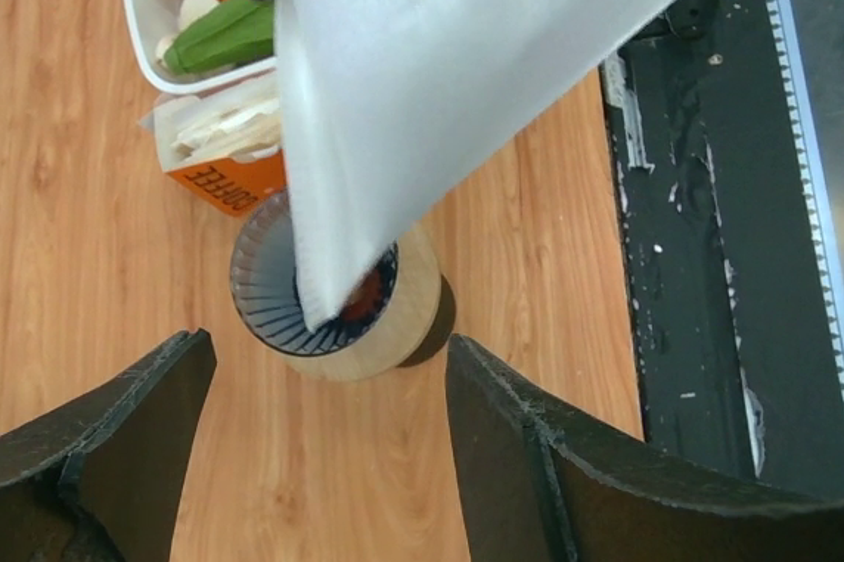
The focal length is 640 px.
Where is the filter at [427, 62] left-right relative to the gripper fingers, and how far, in inches? Just the number. Count right as positive.
0.7

How far past the fingertips, in the pointing direction, is the filter at [427, 62], in inches? Just the number.
0.3

